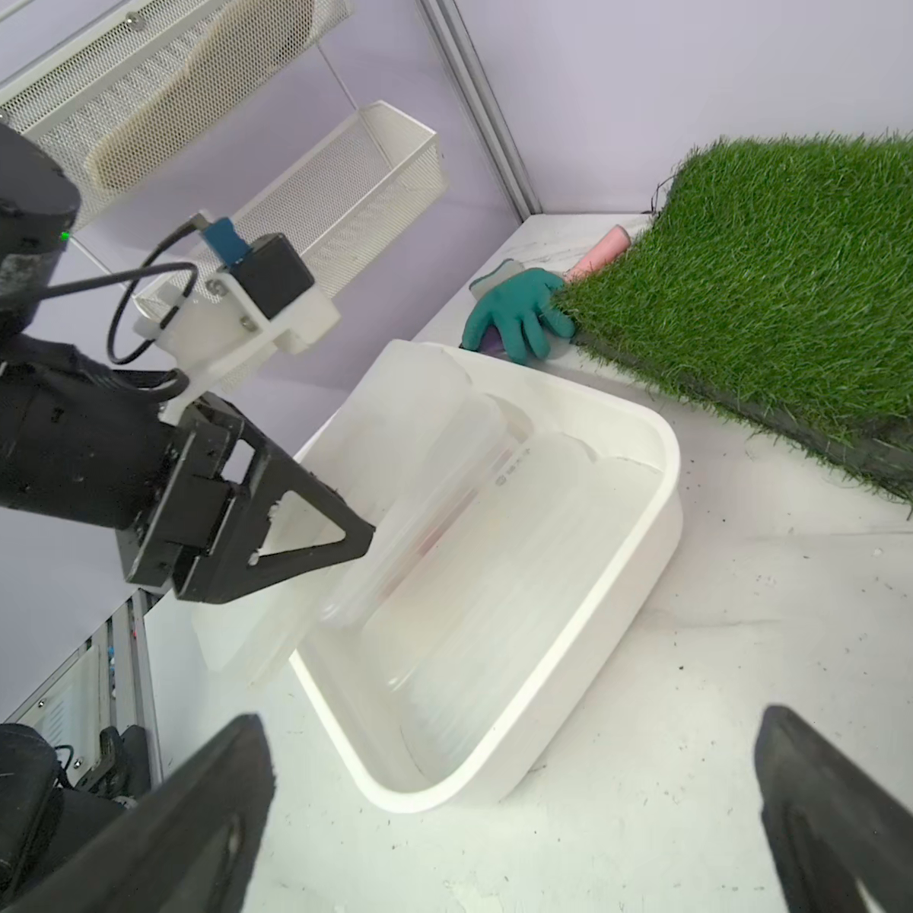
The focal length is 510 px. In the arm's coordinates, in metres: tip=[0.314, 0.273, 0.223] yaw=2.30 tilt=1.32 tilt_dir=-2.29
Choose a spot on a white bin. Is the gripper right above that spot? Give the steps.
White bin: pixel (573, 672)
Where the gripper would land: below the image
Error right in the image ≈ -0.039 m
Error up in the image ≈ 0.086 m
Image right, in the arm's axes = (cos(yaw), sin(yaw)) = (cos(2.30), sin(2.30)) = (-0.666, 0.746)
Image up, in the arm's axes = (-sin(yaw), cos(yaw)) = (-0.746, -0.666)
Move = error right × image right + error up × image up = -0.039 × (-0.666, 0.746) + 0.086 × (-0.746, -0.666) = (-0.038, -0.086) m
Target = tip + move = (0.314, 0.273) + (-0.038, -0.086) = (0.276, 0.187) m
Length of the move = √((-0.038)² + (-0.086)²) = 0.094 m
Lined up (within 0.02 m)? 0.094 ≥ 0.02, so no
